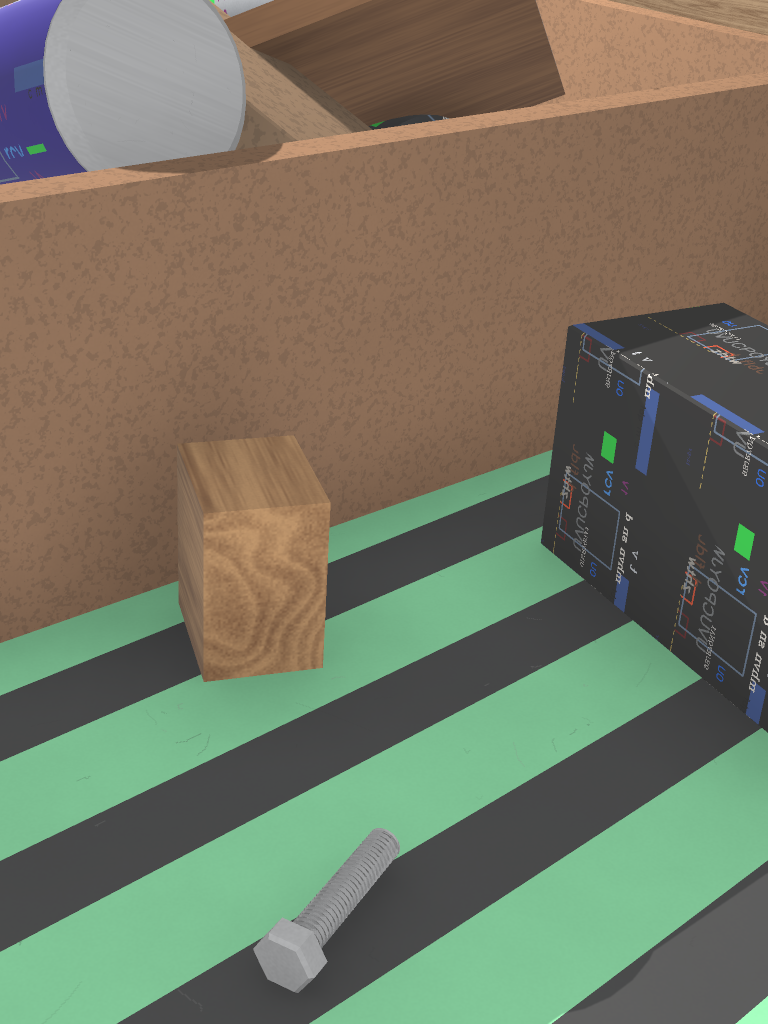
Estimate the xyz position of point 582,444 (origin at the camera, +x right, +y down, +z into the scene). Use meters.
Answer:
(0.058, -0.020, 0.426)

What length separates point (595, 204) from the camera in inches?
18.89

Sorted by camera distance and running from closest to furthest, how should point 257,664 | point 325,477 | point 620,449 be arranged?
point 257,664 → point 620,449 → point 325,477

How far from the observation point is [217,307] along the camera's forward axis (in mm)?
394

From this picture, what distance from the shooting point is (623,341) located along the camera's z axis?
41.1 cm

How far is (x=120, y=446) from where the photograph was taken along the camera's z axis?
39.1cm

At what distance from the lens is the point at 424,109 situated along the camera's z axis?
1.996ft

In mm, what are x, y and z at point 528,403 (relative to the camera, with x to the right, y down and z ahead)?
(50, -37, 499)

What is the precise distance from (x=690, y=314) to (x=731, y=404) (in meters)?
0.07

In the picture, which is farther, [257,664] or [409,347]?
[409,347]

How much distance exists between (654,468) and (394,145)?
117 mm

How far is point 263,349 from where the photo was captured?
0.41 meters

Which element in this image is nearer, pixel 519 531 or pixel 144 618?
pixel 144 618

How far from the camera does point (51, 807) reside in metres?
0.33

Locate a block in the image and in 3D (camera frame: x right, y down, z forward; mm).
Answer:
[252, 556], at (-33, 11, 367)

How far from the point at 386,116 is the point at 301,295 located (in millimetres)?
222

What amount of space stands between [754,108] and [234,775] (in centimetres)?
31.5

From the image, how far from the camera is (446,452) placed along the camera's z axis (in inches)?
18.92
